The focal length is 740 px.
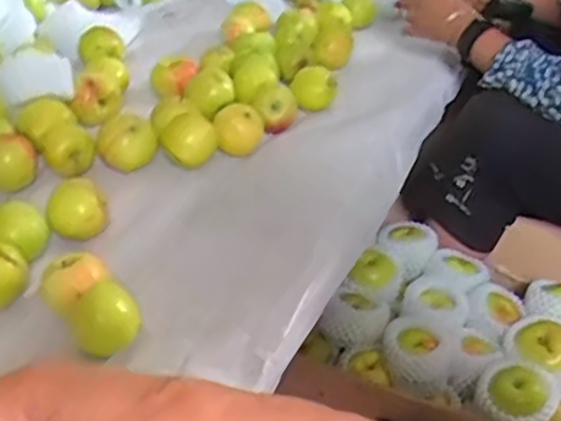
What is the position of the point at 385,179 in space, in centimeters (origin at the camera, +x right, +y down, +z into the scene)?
(13.8, -4.1, 96.2)

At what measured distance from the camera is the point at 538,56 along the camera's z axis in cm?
91.3

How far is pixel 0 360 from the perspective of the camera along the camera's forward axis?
2.154 ft

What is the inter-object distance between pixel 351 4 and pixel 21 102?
0.608 m

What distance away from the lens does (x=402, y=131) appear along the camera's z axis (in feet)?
3.101

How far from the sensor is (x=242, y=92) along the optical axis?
38.02 inches

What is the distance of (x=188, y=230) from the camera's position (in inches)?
34.51

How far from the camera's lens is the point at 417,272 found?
36.45 inches

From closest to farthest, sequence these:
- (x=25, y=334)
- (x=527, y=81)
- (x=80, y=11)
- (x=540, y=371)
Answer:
(x=25, y=334) < (x=540, y=371) < (x=527, y=81) < (x=80, y=11)

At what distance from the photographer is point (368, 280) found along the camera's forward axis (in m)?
0.926

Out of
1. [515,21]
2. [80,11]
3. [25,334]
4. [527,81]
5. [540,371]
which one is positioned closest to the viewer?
[25,334]

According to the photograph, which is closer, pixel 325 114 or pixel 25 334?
pixel 25 334

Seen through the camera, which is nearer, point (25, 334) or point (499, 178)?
point (25, 334)

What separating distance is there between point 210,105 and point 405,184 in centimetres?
27.6

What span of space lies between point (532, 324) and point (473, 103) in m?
0.290

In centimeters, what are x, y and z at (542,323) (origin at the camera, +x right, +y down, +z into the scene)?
(29.7, 12.8, 82.9)

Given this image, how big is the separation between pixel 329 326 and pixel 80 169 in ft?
1.123

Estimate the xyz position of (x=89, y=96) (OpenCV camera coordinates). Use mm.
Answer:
(-239, -143, 929)

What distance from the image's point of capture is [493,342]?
864 millimetres

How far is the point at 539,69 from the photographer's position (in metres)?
0.884

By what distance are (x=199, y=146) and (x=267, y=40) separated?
0.260 m

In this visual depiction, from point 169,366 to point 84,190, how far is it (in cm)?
21.0

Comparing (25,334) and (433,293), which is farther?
(433,293)
